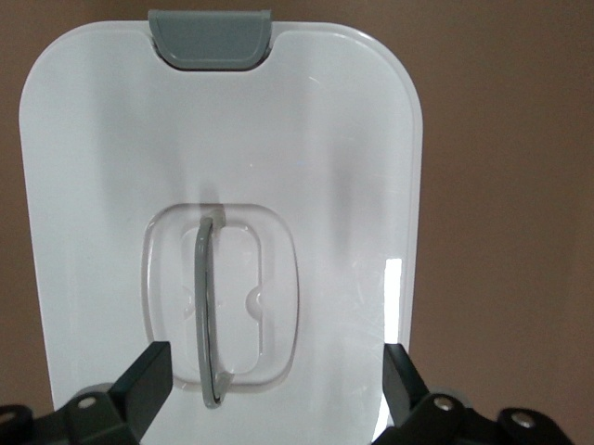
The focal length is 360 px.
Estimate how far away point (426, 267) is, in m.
0.370
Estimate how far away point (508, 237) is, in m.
0.364
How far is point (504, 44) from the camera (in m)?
0.333
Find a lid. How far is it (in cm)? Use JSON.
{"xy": [353, 167], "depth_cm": 20.4}
